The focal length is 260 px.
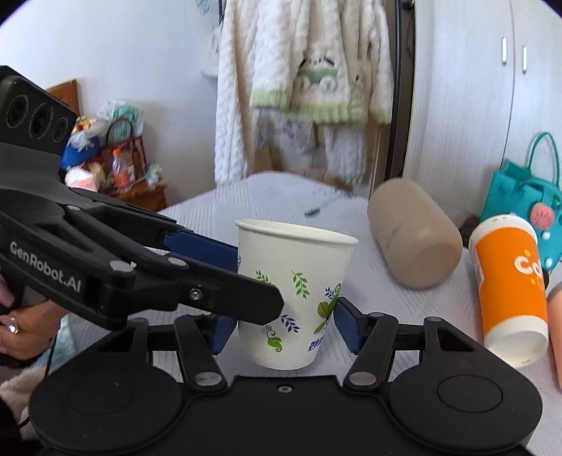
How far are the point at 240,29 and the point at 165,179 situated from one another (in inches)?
33.81

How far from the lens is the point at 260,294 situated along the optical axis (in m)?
0.094

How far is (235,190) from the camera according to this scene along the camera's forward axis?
387 millimetres

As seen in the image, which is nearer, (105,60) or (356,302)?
(356,302)

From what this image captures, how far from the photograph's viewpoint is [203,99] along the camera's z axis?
1194 millimetres

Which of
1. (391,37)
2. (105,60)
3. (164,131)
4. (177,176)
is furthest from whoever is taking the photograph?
(177,176)

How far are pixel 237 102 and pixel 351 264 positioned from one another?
2.524 feet

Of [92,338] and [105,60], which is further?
[105,60]

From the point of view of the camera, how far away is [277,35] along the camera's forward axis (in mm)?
482

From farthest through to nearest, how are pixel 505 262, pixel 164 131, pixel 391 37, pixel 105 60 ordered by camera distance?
pixel 164 131
pixel 105 60
pixel 391 37
pixel 505 262

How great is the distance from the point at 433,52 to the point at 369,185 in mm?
665

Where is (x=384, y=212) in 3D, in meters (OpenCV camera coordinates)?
(0.099, -0.033, 0.239)

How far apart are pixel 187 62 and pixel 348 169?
38.98 inches

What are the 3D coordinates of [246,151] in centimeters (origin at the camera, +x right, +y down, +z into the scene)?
(-13.7, -34.6, 90.6)

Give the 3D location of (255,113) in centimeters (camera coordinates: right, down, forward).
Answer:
(-10.2, -47.7, 84.5)

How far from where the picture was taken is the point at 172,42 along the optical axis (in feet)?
3.013

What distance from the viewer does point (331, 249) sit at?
115 millimetres

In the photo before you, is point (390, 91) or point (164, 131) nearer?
point (390, 91)

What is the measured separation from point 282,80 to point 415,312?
1.918ft

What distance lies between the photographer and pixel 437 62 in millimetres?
573

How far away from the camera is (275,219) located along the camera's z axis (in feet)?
1.055

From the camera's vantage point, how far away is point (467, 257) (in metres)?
0.250
